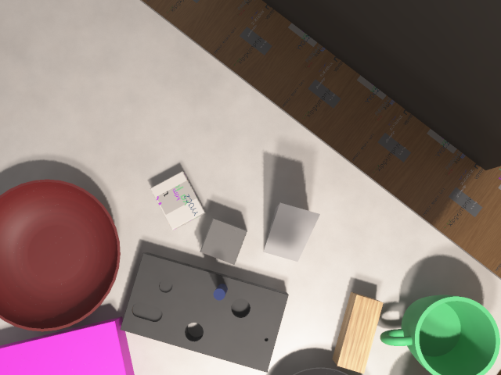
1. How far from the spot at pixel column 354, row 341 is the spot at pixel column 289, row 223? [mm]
159
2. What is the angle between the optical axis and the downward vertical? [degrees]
5
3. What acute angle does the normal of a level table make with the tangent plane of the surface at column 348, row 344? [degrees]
89
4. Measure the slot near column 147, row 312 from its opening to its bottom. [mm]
4
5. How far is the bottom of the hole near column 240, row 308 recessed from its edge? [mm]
14
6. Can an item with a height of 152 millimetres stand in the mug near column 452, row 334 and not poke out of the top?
no
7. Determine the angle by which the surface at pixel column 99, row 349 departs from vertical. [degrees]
90
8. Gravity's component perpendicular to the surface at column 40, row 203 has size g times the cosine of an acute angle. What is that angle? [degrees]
37
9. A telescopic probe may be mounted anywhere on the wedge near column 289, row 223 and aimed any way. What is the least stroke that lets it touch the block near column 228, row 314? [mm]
39
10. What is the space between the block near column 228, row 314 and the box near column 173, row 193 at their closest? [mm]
35
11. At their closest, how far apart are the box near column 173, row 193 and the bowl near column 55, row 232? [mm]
56
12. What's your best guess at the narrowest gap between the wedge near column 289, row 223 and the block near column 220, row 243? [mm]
26
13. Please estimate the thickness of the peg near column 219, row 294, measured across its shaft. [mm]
12
